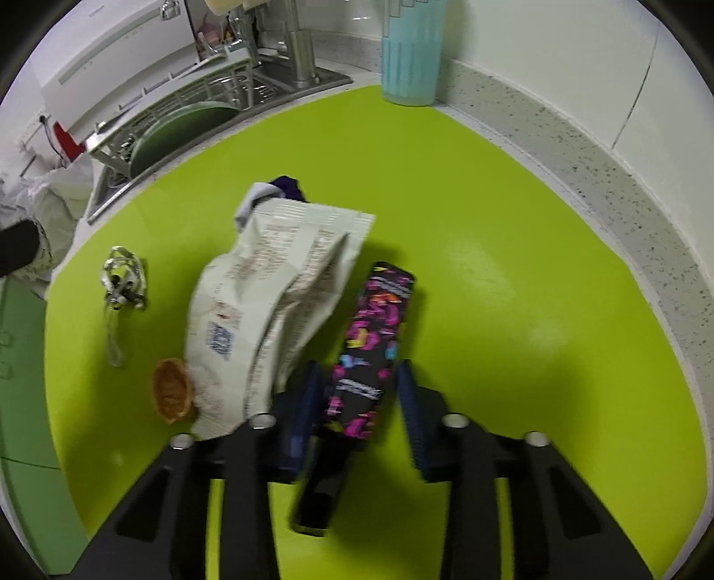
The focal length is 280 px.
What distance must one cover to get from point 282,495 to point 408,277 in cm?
12.2

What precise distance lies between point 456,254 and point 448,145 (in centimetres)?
12.2

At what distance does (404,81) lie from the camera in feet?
0.695

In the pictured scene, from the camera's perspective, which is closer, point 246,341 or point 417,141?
point 246,341

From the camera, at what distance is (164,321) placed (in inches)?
5.64

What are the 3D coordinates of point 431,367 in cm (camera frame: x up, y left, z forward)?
(-3.1, -3.5, 12.8)

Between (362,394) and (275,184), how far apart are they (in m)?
0.112

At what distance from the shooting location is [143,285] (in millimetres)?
155

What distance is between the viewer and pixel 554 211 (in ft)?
0.558

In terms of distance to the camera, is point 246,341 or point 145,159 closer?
point 246,341

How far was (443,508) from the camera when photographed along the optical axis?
0.320 ft

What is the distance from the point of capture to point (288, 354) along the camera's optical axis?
0.105 meters

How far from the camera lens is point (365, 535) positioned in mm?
94

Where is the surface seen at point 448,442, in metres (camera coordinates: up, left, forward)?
(-0.042, -0.027, 0.072)

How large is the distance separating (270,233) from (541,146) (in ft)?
0.811

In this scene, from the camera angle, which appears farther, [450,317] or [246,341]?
[450,317]

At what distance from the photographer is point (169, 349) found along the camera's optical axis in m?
0.136
